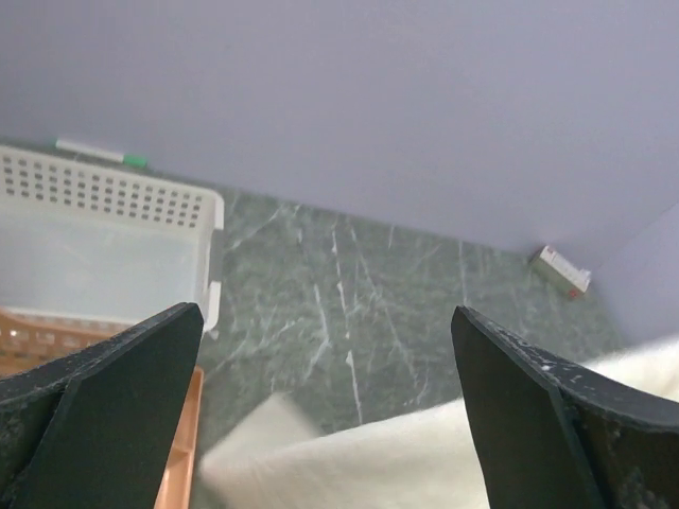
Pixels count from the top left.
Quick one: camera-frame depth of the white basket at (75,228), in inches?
22.1 in from the camera.
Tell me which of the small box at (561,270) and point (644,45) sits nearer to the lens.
point (644,45)
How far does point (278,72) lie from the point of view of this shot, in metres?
Its depth is about 0.609 m.
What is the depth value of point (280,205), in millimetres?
The depth is 745 mm.
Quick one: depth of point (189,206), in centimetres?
Roughly 59.0 cm.
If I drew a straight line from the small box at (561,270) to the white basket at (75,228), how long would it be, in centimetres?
Roughly 84.0 cm.
